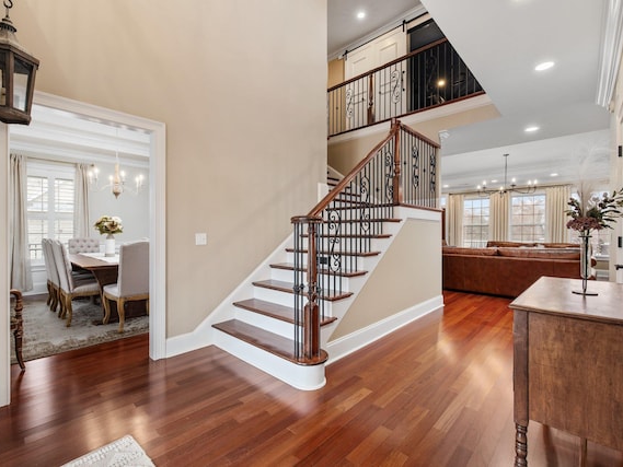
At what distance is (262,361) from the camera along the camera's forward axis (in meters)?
2.68

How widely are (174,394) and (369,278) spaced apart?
6.63 feet

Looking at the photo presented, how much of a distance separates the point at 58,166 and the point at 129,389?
5.92 metres

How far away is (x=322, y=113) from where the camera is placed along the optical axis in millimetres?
4572

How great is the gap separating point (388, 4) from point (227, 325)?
6.59 m

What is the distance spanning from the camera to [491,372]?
2.63m

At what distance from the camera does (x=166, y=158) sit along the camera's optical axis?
293 cm

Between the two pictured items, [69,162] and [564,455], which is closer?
[564,455]

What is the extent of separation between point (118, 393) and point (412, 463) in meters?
2.05

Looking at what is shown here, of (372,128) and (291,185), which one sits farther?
(372,128)

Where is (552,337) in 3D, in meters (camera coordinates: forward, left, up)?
(1.43, -1.09, -0.47)

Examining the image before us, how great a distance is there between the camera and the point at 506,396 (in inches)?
89.1

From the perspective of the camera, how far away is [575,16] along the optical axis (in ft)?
8.40

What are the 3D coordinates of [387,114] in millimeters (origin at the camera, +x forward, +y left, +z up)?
(6288, -1517, 2399)

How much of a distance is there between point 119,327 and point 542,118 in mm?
6293

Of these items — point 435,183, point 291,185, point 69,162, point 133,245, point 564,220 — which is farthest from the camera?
point 564,220

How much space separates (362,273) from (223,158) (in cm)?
193

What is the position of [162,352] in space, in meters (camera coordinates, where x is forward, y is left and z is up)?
(2.89, 1.39, -1.11)

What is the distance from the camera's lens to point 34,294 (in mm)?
5761

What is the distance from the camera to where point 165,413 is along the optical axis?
2032mm

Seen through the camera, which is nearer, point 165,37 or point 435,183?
point 165,37

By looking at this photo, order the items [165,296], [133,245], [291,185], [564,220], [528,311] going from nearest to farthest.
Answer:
[528,311], [165,296], [133,245], [291,185], [564,220]

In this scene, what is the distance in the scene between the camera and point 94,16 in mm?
2531
